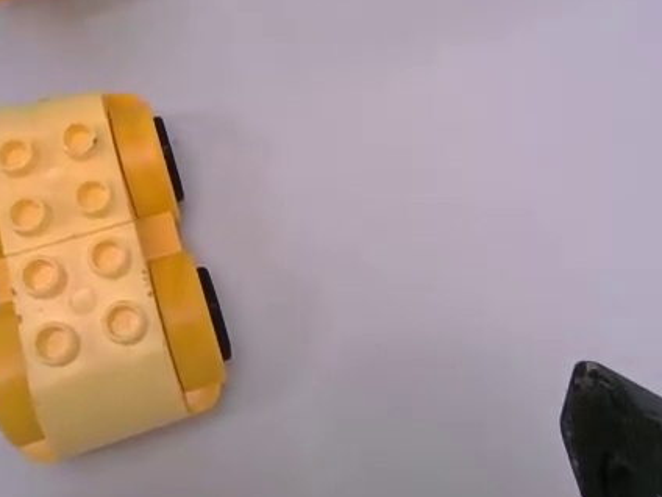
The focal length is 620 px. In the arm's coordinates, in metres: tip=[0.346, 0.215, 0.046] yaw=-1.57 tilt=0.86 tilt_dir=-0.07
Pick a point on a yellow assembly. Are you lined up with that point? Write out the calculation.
Yellow assembly: pixel (103, 347)
Going straight down, the gripper lands at: (246, 416)
Offset right in the picture ≈ -0.035 m
Offset up in the picture ≈ 0.014 m
Picture right, in the arm's axes = (cos(yaw), sin(yaw)) = (cos(-1.57), sin(-1.57)) = (0.001, -1.000)
Picture up, in the arm's axes = (-sin(yaw), cos(yaw)) = (1.000, 0.001)
Move = offset right × picture right + offset up × picture up = -0.035 × (0.001, -1.000) + 0.014 × (1.000, 0.001) = (0.014, 0.035) m
New position = tip + move = (0.346, 0.215) + (0.014, 0.035) = (0.360, 0.250) m
Distance to move = √(0.014² + 0.035²) = 0.038 m
Lined up (within 0.02 m)? 0.038 ≥ 0.02, so no
